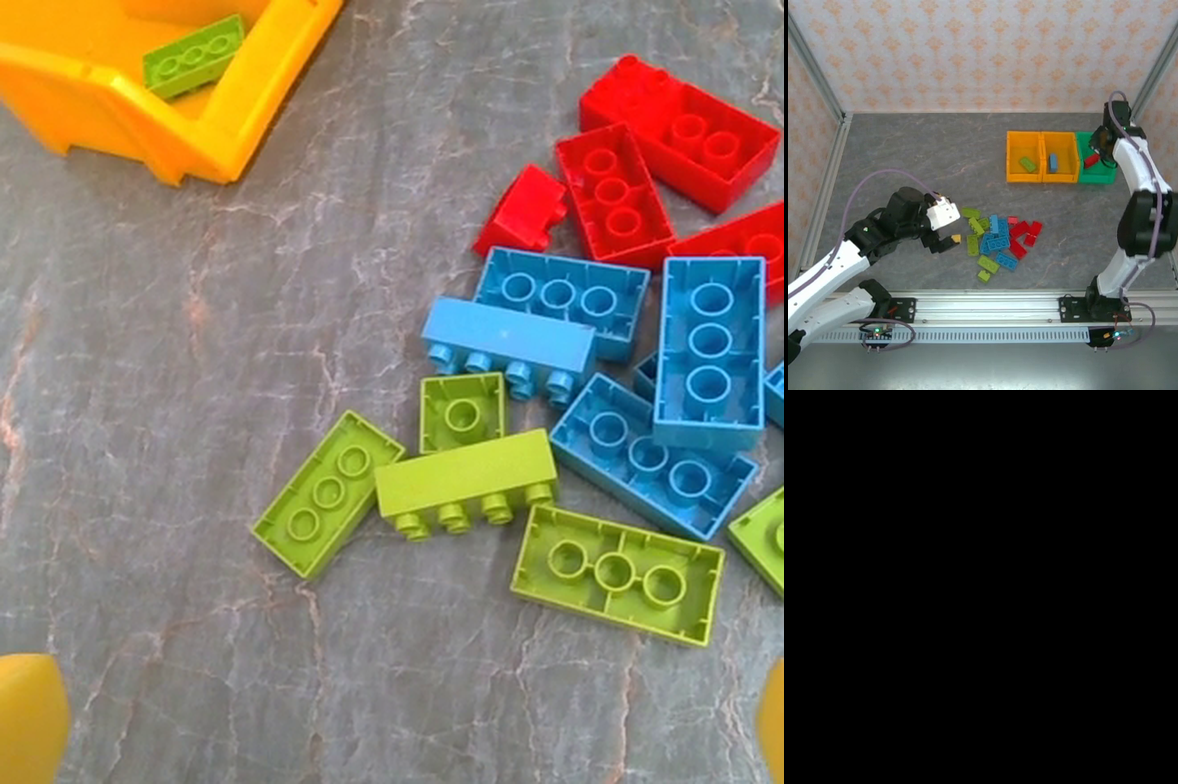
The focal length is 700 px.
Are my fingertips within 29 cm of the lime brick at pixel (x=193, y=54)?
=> No.
